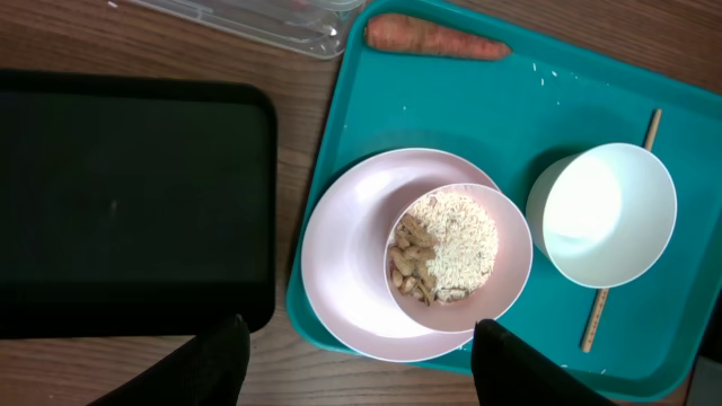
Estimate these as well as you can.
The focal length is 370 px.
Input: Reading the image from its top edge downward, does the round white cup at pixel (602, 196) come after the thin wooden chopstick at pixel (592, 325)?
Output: no
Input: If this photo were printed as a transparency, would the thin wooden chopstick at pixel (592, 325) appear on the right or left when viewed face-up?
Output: right
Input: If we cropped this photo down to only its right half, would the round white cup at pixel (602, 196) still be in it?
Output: yes
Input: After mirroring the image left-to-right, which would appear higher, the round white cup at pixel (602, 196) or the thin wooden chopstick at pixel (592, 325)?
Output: the round white cup
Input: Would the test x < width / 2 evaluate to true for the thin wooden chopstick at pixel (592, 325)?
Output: no
